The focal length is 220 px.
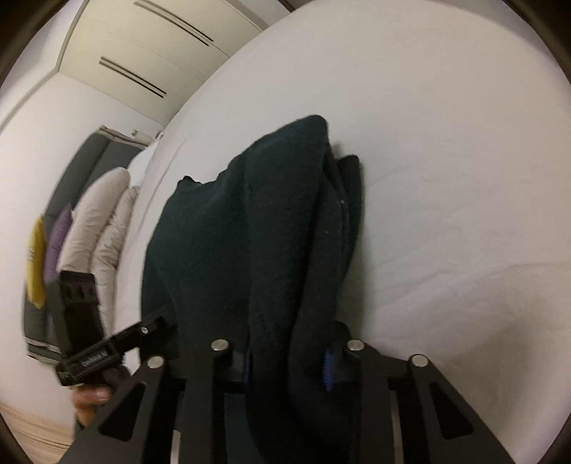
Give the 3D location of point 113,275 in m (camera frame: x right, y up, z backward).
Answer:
(-0.742, -0.118, -0.724)

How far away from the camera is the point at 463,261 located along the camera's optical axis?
81 millimetres

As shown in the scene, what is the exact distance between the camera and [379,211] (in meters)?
0.12

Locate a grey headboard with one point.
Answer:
(85, 167)

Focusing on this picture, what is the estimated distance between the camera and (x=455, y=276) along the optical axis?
0.08 metres

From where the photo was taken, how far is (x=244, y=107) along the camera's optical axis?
1.076 ft

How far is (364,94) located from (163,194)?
0.51m

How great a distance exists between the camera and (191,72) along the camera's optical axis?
156.7 centimetres

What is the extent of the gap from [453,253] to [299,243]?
0.08 meters

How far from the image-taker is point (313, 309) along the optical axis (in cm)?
10.1

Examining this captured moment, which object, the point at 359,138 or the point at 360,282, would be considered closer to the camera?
the point at 360,282

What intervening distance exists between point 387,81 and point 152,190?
0.75 m

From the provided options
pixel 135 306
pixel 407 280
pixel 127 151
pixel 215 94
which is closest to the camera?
pixel 407 280

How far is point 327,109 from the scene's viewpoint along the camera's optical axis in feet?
0.59

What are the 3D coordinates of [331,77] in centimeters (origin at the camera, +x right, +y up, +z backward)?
(5.3, 20.1, -19.7)

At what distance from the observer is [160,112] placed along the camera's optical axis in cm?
192.9

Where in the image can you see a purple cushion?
(57,239)

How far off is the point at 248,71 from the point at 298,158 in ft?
1.87

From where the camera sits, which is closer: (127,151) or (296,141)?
(296,141)
